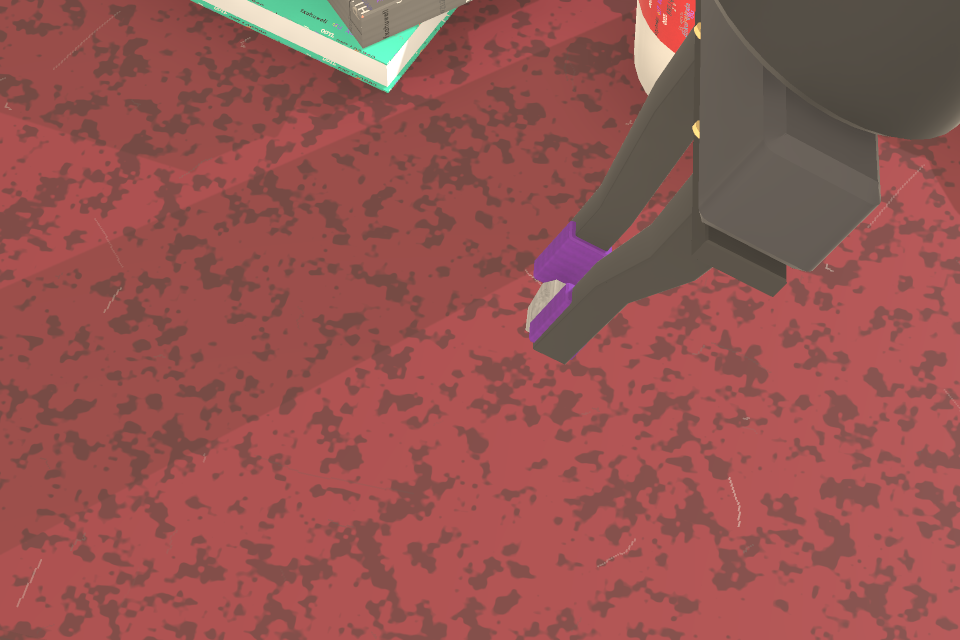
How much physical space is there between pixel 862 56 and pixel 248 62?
0.639m

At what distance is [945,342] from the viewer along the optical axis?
3.680ft

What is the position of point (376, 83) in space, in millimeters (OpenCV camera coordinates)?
(-43, -98, 1196)

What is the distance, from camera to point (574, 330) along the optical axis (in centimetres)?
68.1

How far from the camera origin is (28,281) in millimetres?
1140

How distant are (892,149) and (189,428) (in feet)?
1.012

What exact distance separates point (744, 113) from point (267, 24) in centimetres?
62.3

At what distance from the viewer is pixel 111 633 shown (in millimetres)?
1049

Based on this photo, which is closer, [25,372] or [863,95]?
[863,95]

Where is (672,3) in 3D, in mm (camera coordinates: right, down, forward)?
(75, -124, 1134)

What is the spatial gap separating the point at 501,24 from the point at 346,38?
0.070 m

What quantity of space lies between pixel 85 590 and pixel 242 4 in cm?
27.8

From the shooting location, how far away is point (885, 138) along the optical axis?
1180 mm

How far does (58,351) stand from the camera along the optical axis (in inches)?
44.11

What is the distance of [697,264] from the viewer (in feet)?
2.111

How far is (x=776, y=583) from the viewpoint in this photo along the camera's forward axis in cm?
106.0

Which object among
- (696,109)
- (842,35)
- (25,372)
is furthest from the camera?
(25,372)

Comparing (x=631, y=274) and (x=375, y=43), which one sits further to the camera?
(x=375, y=43)

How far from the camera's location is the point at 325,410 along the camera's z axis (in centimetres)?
110.4

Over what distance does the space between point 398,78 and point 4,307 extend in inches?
7.51

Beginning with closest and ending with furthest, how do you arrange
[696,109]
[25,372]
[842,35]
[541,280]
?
[842,35] → [696,109] → [541,280] → [25,372]

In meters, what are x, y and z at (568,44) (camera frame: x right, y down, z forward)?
(0.037, -0.115, 1.210)

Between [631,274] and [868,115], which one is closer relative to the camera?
[868,115]
